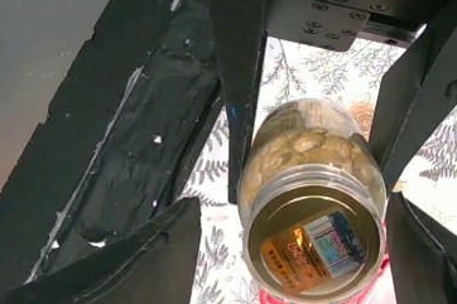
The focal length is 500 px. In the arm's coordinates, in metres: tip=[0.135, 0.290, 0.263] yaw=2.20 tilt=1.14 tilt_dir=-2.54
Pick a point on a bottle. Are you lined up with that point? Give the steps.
Bottle: at (313, 197)
Spot straight below the gripper: (293, 209)
Offset right in the picture ≈ 0.005 m
Offset up in the picture ≈ 0.001 m
Picture right, in the arm's axes = (cos(yaw), sin(yaw)) = (cos(2.20), sin(2.20)) = (-0.589, 0.808)
Picture up, in the arm's axes = (-sin(yaw), cos(yaw)) = (-0.808, -0.589)
Move = offset right × picture right + offset up × picture up = 0.005 × (-0.589, 0.808) + 0.001 × (-0.808, -0.589) = (-0.004, 0.003) m
Goal = tip + move = (0.135, 0.290) + (-0.004, 0.003) = (0.131, 0.293) m
Distance to move = √((-0.004)² + 0.003²) = 0.005 m
Lined up (within 0.02 m)? 0.005 < 0.02, so yes
